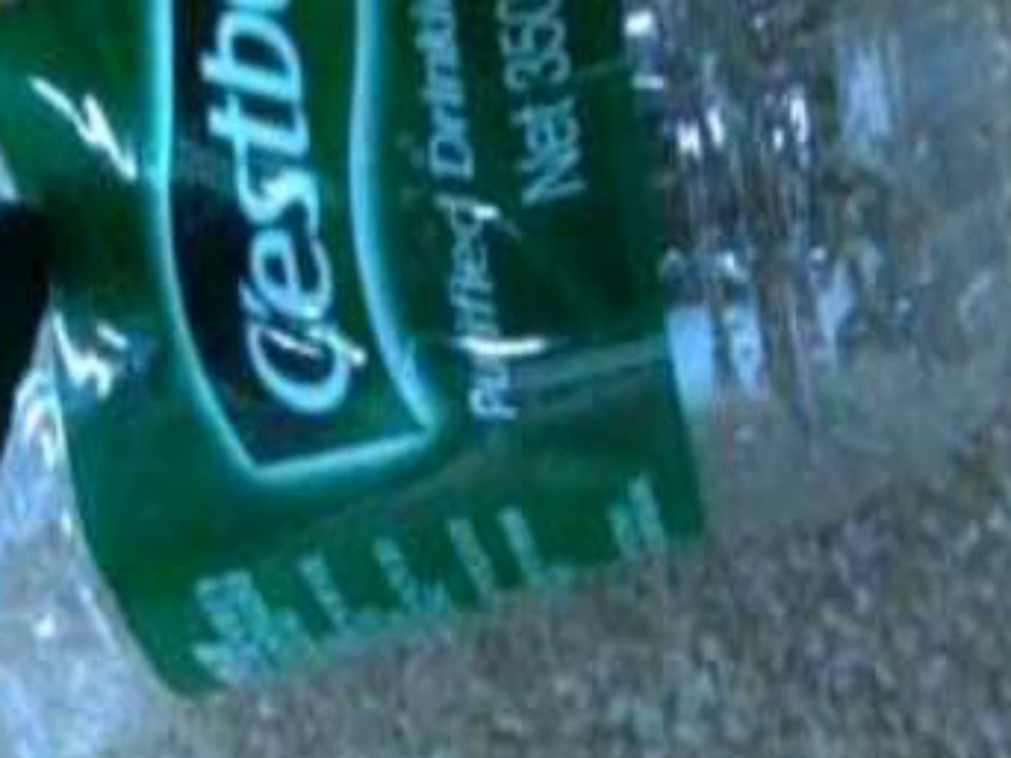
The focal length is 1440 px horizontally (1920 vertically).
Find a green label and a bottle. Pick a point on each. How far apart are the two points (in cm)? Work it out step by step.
Green label: pixel (331, 145), depth ≈ 11.5 cm
Bottle: pixel (526, 204), depth ≈ 11.4 cm
Gap across the image ≈ 1.6 cm
Depth gap = 11.5 - 11.4 = 0.1 cm
Total distance = √(gap across the image² + depth gap²) = √(1.6² + 0.1²) = 1.6 cm
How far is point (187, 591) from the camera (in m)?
0.129
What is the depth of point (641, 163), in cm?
11.4
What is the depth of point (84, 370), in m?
0.122
